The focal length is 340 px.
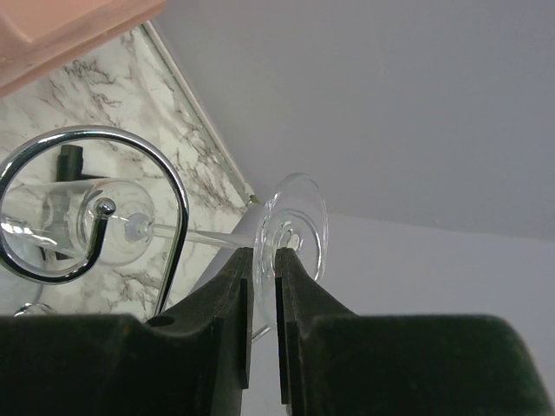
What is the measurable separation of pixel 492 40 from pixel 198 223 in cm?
45.3

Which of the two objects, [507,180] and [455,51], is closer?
[455,51]

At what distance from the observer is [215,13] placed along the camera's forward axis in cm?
40.6

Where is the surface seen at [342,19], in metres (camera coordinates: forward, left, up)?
(0.340, -0.063, 0.192)

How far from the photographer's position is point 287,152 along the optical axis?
539mm

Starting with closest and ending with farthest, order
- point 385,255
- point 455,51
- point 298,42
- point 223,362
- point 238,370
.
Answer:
point 223,362
point 238,370
point 455,51
point 298,42
point 385,255

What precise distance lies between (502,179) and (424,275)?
0.509 feet

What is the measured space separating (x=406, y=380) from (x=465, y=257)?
1.606ft

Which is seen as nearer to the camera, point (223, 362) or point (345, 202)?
point (223, 362)

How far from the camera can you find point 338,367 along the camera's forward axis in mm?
30

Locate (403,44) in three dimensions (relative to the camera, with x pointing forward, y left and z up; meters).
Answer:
(0.330, -0.121, 0.162)

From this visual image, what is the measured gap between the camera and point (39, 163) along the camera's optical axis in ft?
1.210

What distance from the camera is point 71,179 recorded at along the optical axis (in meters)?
0.378

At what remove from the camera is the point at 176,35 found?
1.527 ft

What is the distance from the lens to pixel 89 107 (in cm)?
40.6

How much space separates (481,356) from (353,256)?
1.669 feet

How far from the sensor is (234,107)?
520 millimetres
